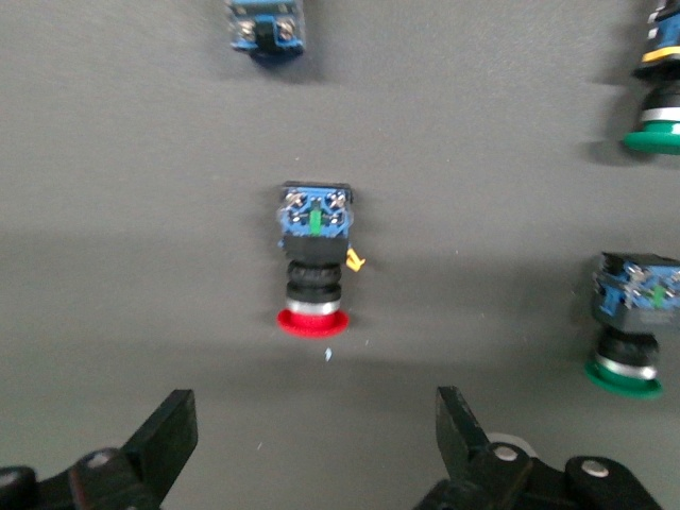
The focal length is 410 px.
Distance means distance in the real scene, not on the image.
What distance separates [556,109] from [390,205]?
0.099 metres

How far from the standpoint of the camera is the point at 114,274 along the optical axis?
0.234 m

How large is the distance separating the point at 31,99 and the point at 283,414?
224 millimetres

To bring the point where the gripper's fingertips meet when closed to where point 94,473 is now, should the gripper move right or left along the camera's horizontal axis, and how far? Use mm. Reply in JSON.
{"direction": "left", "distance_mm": 51}

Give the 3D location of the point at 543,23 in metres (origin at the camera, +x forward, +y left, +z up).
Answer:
(0.202, -0.099, 0.117)

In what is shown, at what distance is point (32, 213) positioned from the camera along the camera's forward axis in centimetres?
22.2

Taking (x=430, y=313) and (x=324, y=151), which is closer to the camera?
(x=324, y=151)

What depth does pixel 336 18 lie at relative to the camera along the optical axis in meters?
0.199

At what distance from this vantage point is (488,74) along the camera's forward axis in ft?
0.683

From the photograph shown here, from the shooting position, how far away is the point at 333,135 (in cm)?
21.5

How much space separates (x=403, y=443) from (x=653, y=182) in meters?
0.217

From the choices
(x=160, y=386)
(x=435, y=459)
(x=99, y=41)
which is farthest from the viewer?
(x=435, y=459)

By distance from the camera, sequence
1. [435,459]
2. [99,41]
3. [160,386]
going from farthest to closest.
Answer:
[435,459] → [160,386] → [99,41]

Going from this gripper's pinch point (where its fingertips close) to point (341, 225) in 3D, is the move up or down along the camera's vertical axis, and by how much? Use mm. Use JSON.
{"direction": "up", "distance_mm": 79}

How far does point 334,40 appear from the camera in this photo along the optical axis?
202 mm

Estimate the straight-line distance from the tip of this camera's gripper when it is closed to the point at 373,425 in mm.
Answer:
118

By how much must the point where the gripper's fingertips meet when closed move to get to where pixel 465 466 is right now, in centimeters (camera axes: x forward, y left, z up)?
(-5.5, -4.3, 0.7)

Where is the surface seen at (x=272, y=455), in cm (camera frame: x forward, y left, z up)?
(27.3, 4.7, -13.0)

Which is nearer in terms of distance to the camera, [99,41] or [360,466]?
[99,41]

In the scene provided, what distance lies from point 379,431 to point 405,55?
0.225m

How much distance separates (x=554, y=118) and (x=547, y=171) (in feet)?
0.090

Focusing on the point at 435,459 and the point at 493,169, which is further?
the point at 435,459

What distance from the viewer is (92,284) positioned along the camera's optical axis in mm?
235

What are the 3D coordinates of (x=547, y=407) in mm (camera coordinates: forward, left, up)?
(268, -134, -97)

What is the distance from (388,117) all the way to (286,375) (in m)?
0.163

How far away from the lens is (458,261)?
23.7 centimetres

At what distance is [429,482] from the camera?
0.284m
